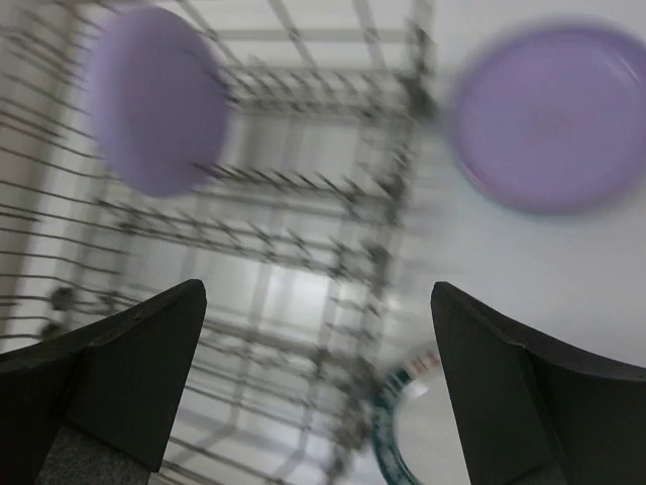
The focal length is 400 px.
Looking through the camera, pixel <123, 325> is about 0.097 metres away.
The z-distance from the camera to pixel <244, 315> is 0.505 metres.
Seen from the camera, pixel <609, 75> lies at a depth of 0.394 metres.
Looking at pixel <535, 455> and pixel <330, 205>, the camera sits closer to pixel <535, 455>.
